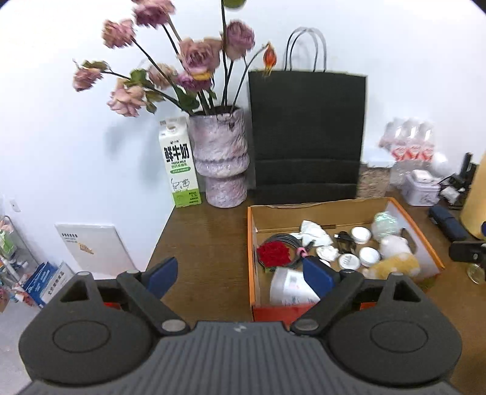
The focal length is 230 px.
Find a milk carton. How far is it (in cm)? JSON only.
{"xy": [172, 136], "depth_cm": 49.8}
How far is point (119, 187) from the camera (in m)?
0.707
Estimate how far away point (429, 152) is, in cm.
49.6
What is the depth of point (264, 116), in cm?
44.9
